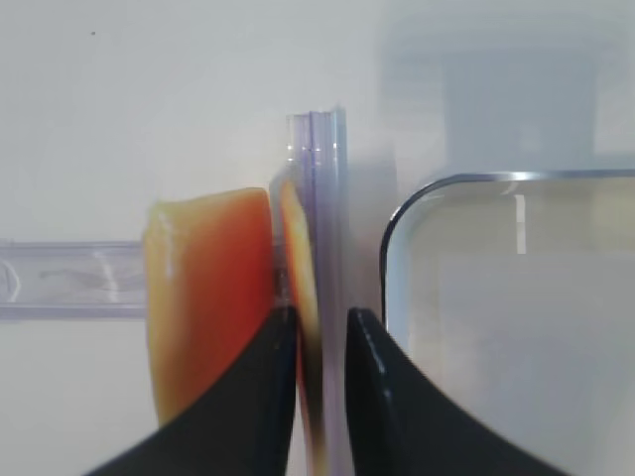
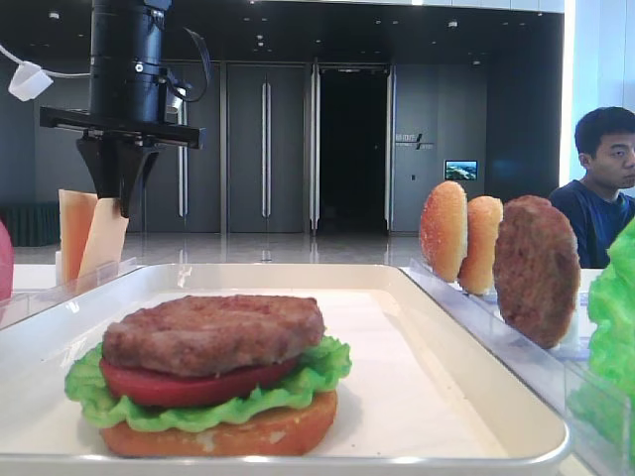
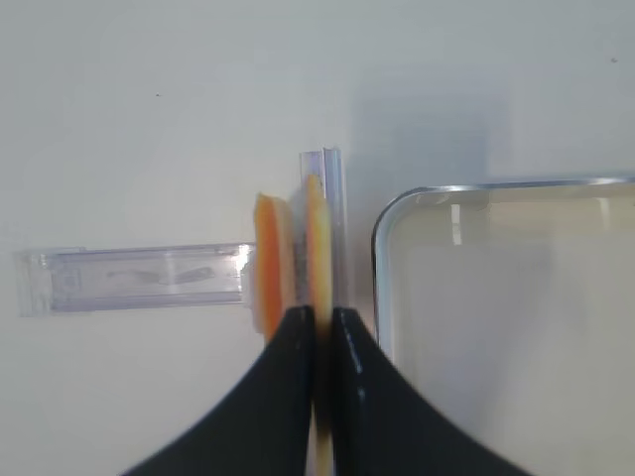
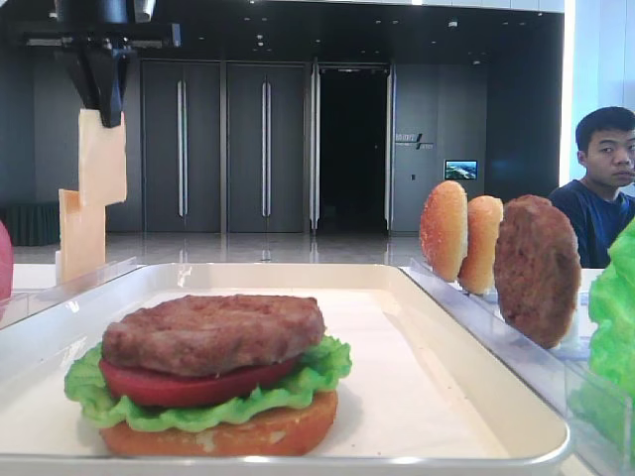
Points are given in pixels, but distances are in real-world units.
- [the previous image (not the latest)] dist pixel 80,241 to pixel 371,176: 0.173 meters
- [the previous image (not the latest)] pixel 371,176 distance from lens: 0.276 meters
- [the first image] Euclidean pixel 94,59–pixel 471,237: 0.166 meters
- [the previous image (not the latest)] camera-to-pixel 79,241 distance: 0.286 meters
